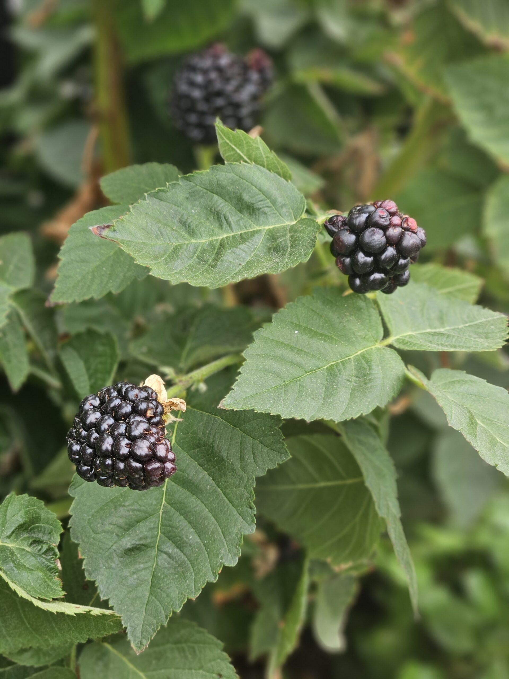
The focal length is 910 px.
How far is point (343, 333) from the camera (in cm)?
19.3
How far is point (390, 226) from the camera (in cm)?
19.0
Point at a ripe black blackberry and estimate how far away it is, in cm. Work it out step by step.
Location: (121, 439)
Edges: (90, 394), (155, 485)
Size in the image = √((155 - 90)² + (485 - 394)²) = 112 px
Actual size ≈ 2.2 cm
Depth = focal length · actual size / size in the image = 910 · 2.2 / 112 = 17.9 cm
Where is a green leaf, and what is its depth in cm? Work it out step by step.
Location: (178, 514)
Edges: (110, 601), (255, 414)
Size in the image = √((255 - 110)² + (601 - 414)²) = 237 px
Actual size ≈ 4.9 cm
Depth = focal length · actual size / size in the image = 910 · 4.9 / 237 = 18.8 cm
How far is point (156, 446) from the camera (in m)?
0.179
